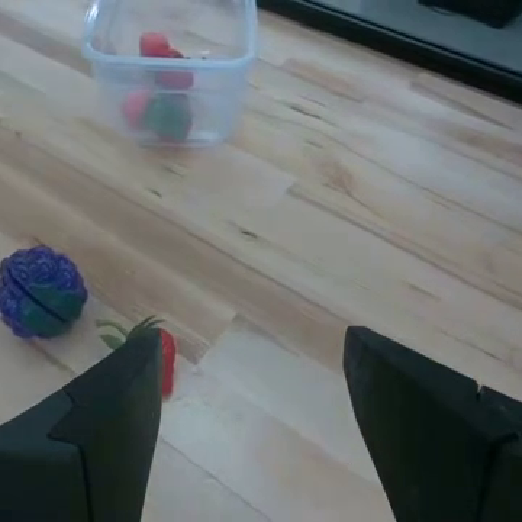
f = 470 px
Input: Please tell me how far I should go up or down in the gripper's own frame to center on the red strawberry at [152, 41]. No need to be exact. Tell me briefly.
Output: Shift 4 inches up.
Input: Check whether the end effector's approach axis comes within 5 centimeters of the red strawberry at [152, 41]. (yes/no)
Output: no
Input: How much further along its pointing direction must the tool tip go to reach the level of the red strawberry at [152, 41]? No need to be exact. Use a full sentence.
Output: Along the gripper's pointing direction, the red strawberry at [152, 41] lies ahead of the fingertips by 15 inches.
